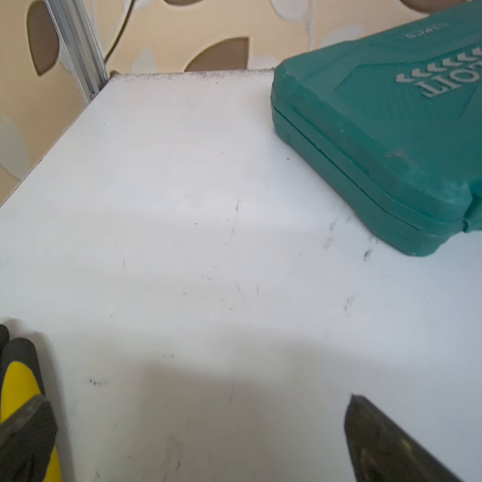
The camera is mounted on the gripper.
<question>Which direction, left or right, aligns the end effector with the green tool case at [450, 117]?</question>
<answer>right</answer>
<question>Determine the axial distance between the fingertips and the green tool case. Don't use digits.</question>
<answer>thirteen centimetres</answer>
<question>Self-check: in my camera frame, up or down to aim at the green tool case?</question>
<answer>up</answer>
